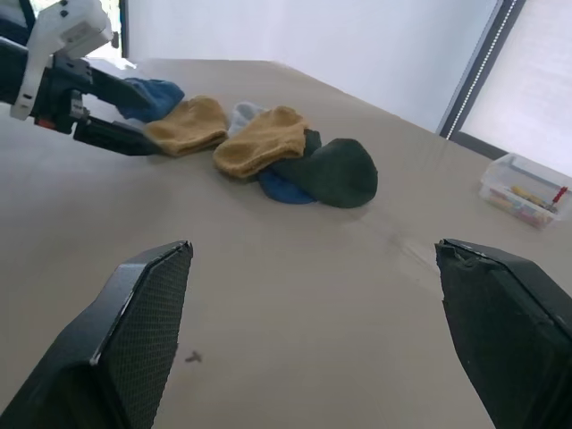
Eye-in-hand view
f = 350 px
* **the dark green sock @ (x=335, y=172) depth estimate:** 36cm.
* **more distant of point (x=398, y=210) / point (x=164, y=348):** Point (x=398, y=210).
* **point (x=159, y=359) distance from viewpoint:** 8cm.
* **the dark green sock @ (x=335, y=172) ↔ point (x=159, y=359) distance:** 30cm.
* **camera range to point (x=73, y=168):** 32cm.
